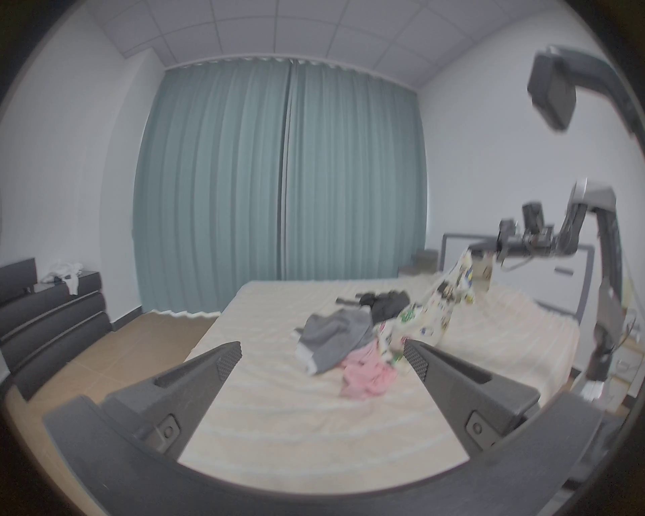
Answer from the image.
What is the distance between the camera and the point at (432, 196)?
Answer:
~182.3 cm
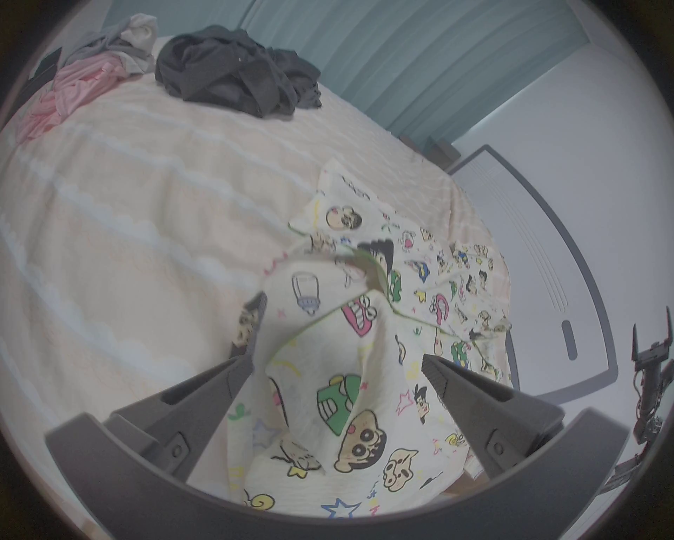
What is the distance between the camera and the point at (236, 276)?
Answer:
~12.8 cm
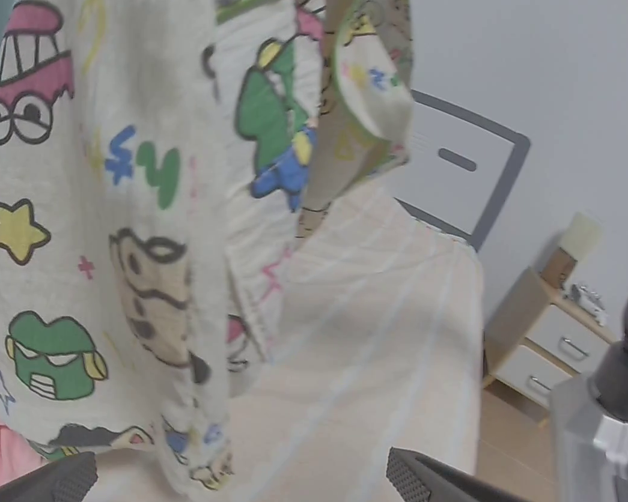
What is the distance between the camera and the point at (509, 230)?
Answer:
~116.5 cm
